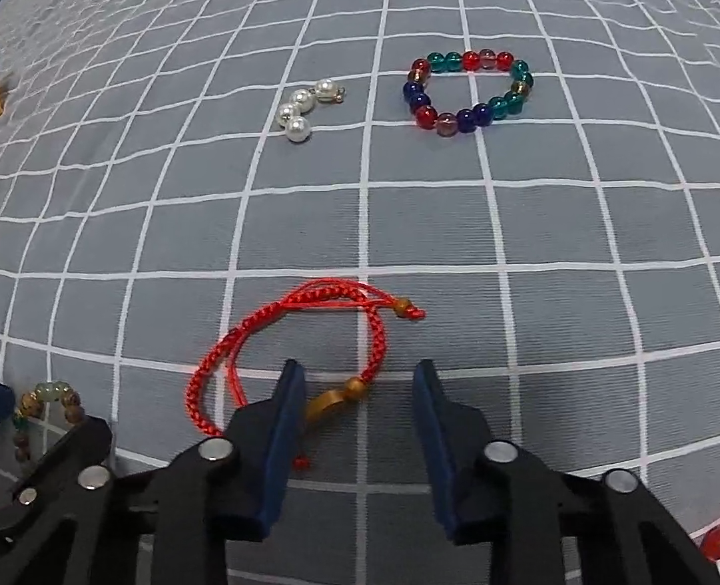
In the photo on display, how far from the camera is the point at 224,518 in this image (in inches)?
2.51

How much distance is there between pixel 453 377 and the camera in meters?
0.13

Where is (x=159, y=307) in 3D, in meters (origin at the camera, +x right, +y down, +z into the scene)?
(-0.081, 0.007, 0.152)

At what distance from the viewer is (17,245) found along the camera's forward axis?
183 mm

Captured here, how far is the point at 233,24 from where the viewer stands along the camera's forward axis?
23.4 centimetres

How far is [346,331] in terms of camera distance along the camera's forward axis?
0.455 feet

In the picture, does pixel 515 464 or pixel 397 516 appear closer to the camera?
pixel 515 464

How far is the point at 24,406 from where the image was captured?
142 mm

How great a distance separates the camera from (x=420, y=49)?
194mm

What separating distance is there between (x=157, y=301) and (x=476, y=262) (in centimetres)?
12.5

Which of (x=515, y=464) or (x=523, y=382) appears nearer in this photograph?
(x=515, y=464)

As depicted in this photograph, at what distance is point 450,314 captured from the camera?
5.40 inches

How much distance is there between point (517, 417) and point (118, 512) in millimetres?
115

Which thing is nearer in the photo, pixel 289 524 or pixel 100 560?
pixel 100 560

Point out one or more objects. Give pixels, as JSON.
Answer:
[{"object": "multicoloured glass bead bracelet", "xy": [469, 92]}, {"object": "red cord bracelet", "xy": [286, 352]}]

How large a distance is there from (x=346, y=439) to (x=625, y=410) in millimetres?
97

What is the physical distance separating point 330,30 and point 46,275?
21.5 centimetres

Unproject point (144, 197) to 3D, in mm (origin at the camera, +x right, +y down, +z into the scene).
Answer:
(-105, -45, 177)
